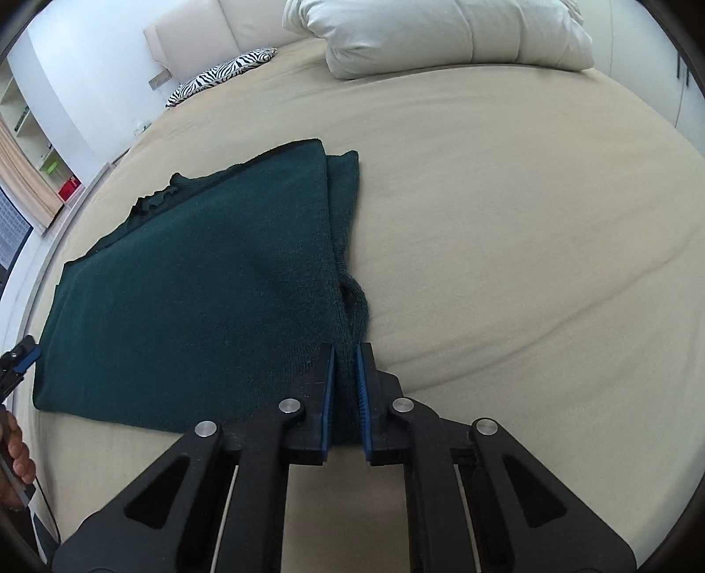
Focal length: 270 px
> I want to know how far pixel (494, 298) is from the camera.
14.2 cm or so.
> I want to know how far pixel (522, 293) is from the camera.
13.8 cm or so.
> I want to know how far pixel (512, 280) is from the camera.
14.4 cm or so.
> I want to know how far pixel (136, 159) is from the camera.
60.8 cm or so.
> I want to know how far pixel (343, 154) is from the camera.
24.2 cm or so.
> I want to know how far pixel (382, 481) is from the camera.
10.7 cm or so.
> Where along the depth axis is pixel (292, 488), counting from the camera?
Depth: 11.4 cm.
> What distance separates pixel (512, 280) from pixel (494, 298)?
Approximately 1.8 cm.
